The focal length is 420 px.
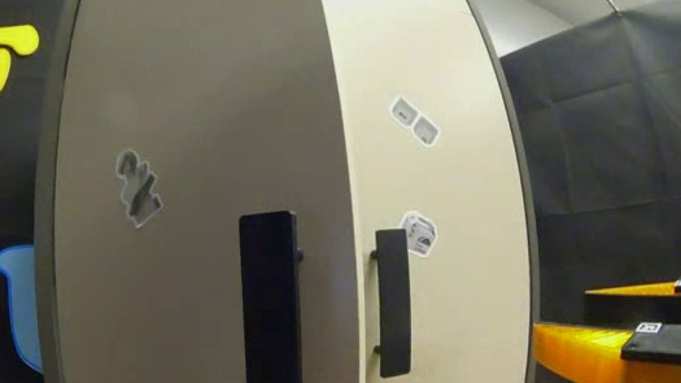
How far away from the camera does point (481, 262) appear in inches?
16.94

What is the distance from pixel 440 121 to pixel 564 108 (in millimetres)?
865

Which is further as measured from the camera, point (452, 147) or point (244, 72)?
point (452, 147)

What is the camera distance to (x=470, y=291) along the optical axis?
16.31 inches

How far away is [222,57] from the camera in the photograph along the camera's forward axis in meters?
0.267

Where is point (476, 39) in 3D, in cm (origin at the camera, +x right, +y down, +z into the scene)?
(20.1, -24.0, 53.1)

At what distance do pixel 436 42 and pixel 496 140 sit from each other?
0.510ft

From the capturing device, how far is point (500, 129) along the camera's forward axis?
495 millimetres

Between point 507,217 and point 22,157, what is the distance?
0.874m

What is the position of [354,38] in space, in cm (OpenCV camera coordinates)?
(2.4, -19.3, 43.8)

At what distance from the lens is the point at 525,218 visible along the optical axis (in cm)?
47.7

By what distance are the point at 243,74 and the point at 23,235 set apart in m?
0.695

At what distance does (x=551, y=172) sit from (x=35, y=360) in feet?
4.626

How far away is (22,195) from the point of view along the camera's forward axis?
25.73 inches

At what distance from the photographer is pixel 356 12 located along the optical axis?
0.453 metres

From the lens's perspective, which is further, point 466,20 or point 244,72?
point 466,20

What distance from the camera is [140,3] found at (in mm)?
315

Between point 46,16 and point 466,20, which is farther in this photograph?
point 46,16

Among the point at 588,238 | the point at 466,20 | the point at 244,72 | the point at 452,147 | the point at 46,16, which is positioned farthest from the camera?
the point at 588,238

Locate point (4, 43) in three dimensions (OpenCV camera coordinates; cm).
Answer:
(-75.0, -43.4, 68.5)

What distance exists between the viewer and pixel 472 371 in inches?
15.56

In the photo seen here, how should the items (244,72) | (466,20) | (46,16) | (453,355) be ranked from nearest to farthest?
(244,72) < (453,355) < (466,20) < (46,16)

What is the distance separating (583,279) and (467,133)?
0.834 m
